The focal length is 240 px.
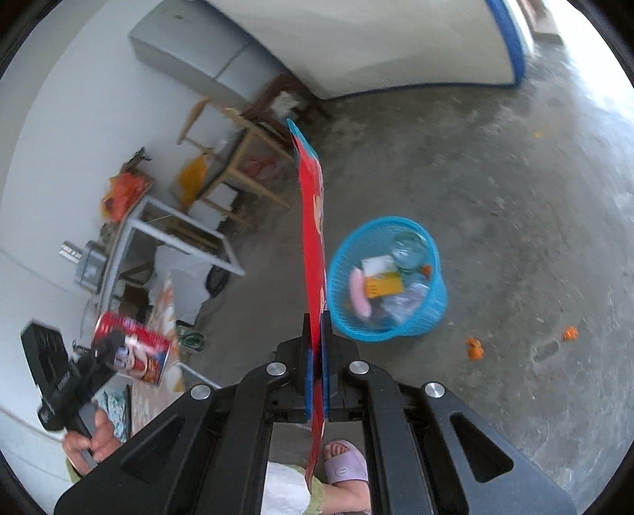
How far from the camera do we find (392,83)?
0.98 meters

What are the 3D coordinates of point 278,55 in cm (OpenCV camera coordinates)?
(-25.6, -144.4, 123.9)

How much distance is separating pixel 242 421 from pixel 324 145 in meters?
1.41

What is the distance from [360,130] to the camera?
1081mm

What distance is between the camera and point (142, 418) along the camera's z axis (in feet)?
1.37

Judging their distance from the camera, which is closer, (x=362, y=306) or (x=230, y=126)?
(x=362, y=306)

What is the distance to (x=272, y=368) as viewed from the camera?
80mm

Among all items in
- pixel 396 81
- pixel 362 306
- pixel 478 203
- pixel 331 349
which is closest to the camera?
pixel 331 349

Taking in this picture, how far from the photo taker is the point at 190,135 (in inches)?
73.96

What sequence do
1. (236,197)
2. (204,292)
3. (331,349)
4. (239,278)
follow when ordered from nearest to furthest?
(331,349)
(239,278)
(204,292)
(236,197)

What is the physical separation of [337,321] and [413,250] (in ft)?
0.66

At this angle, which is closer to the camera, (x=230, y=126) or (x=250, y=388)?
(x=250, y=388)

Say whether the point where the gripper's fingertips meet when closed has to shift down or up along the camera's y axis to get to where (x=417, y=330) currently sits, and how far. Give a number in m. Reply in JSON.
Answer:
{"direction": "down", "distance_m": 0.120}

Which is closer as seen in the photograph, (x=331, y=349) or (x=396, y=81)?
(x=331, y=349)

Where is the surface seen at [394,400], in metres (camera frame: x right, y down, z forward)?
(0.024, 0.042, 0.063)

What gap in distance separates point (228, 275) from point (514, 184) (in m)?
1.52

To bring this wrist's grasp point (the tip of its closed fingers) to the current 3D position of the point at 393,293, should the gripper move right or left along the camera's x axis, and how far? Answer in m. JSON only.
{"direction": "right", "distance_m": 0.146}

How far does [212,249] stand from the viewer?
70.30 inches

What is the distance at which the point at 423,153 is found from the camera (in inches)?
29.34

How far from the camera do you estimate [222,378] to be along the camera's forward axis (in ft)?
3.63

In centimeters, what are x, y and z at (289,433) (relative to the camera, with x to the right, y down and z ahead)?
(-8.5, 57.8, 66.8)

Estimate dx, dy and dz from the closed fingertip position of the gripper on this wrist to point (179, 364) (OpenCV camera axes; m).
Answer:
(-0.232, 0.138, 0.213)

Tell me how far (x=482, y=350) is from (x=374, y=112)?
3.808 ft

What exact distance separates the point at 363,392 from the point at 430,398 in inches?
0.90

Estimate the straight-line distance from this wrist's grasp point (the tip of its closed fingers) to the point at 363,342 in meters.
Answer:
0.57

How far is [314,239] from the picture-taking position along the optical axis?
0.10 metres

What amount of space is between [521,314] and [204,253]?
4.303 feet
